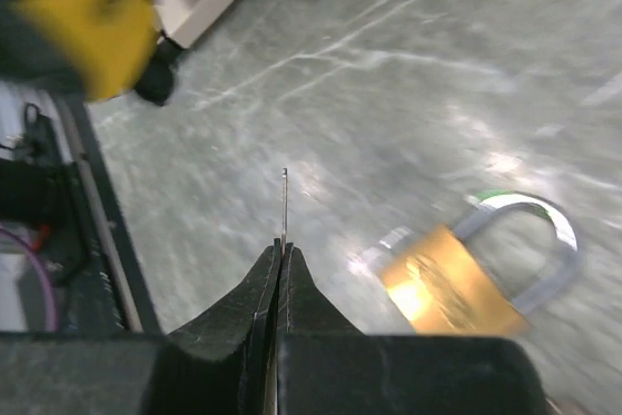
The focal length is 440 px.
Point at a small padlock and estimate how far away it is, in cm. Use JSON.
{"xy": [436, 282], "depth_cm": 24.3}
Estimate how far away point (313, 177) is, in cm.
31.3
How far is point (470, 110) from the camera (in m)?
0.267
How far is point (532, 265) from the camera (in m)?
0.235
